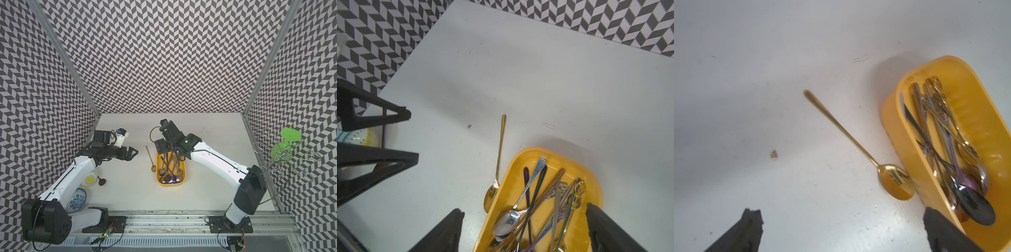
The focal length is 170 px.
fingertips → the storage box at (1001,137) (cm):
32.8
